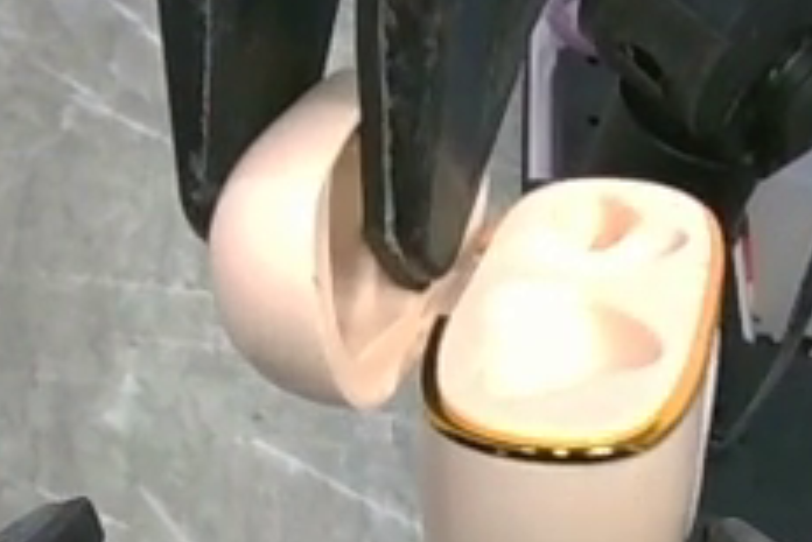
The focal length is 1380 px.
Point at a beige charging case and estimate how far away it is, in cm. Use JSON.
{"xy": [565, 347], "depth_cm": 11.4}
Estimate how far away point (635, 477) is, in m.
0.104
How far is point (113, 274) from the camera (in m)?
0.469
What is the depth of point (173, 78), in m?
0.117
